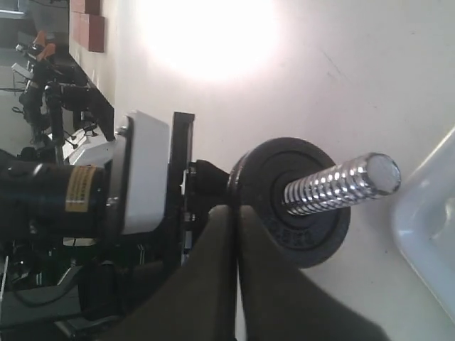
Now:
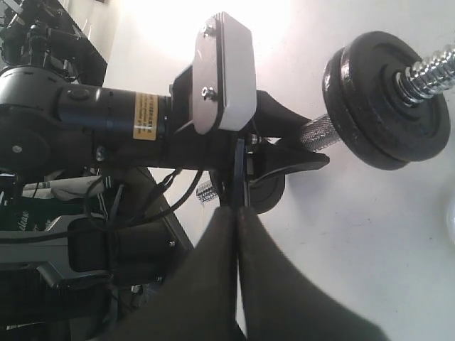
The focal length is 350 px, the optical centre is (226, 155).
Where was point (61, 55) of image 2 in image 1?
[76, 108]
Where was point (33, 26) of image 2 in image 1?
[46, 87]
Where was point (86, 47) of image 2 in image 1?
[95, 97]
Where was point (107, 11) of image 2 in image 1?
[107, 59]
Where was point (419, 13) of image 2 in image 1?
[337, 21]
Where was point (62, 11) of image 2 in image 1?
[75, 66]
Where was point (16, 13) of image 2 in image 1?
[29, 79]
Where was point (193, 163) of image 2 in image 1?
moved
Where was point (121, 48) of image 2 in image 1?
[121, 93]
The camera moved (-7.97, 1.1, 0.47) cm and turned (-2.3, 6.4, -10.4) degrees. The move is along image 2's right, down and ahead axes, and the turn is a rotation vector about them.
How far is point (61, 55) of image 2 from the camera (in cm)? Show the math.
Same point in image 1: (76, 108)
Lens distortion: small
Without the rotation = (76, 108) rotated by (2.3, -6.4, 10.4) degrees = (39, 59)
Shift in x = 39 − 61 = -22 px
Pixels from centre = 39 − 226 = -187 px
Depth = (focal length × move right − pixels from centre × move ahead) ÷ shift = (350 × (-7.97) − (-187) × 0.47) ÷ (-22) = (-2789.5 − (-87.89)) ÷ (-22) = -2701.61 ÷ (-22) = 122.8 cm
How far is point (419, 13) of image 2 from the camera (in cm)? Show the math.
Same point in image 1: (337, 21)
Lens distortion: small
Without the rotation = (337, 21) rotated by (2.3, -6.4, 10.4) degrees = (320, 28)
Shift in x = 320 − 419 = -99 px
Pixels from centre = 320 − 226 = 94 px
Depth = (focal length × move right − pixels from centre × move ahead) ÷ shift = (350 × (-7.97) − 94 × 0.47) ÷ (-99) = (-2789.5 − 44.18) ÷ (-99) = -2833.68 ÷ (-99) = 28.6 cm
